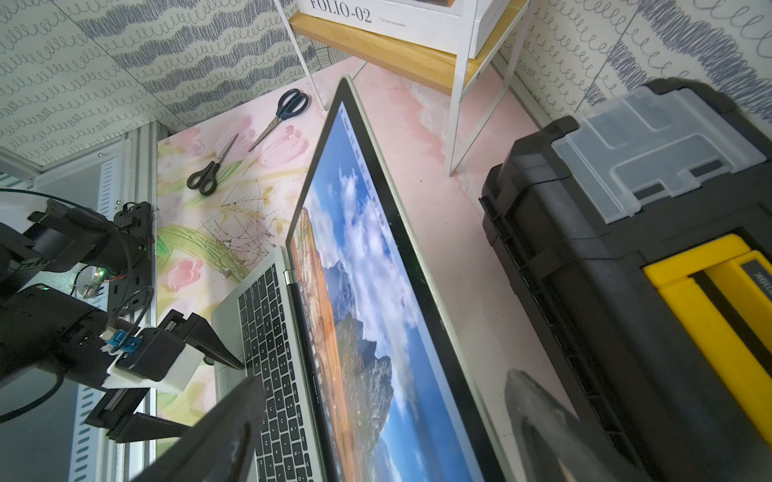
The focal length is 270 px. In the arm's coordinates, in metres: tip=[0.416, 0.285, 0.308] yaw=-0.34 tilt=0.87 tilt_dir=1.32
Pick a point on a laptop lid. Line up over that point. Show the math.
Laptop lid: at (358, 258)
Spot straight below the gripper: (392, 380)
Gap right in the image ≈ -0.020 m
Gap up in the image ≈ 0.062 m
Image right, in the arm's axes = (cos(yaw), sin(yaw)) = (cos(-0.34), sin(-0.34)) = (0.943, -0.333)
Image up, in the arm's axes = (-sin(yaw), cos(yaw)) = (0.333, 0.943)
Move = gap right · image right + gap up · image up = -0.020 · (0.943, -0.333) + 0.062 · (0.333, 0.943) = (0.002, 0.065) m
Goal = tip + move = (0.416, 0.285) + (0.002, 0.065) = (0.418, 0.350) m
Length of the move = √(0.002² + 0.065²) = 0.065 m
Lined up before moving (within 0.02 m)? 0.065 ≥ 0.02, so no
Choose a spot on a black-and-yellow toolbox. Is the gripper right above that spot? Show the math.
Black-and-yellow toolbox: at (626, 250)
Spot straight below the gripper: (392, 380)
Gap right in the image ≈ 0.170 m
Gap up in the image ≈ 0.079 m
Image right, in the arm's axes = (cos(yaw), sin(yaw)) = (cos(-0.34), sin(-0.34)) = (0.943, -0.333)
Image up, in the arm's axes = (-sin(yaw), cos(yaw)) = (0.333, 0.943)
Move = gap right · image right + gap up · image up = 0.170 · (0.943, -0.333) + 0.079 · (0.333, 0.943) = (0.187, 0.018) m
Goal = tip + move = (0.416, 0.285) + (0.187, 0.018) = (0.603, 0.303) m
Length of the move = √(0.187² + 0.018²) = 0.188 m
Lined up (within 0.02 m)? 0.188 ≥ 0.02, so no
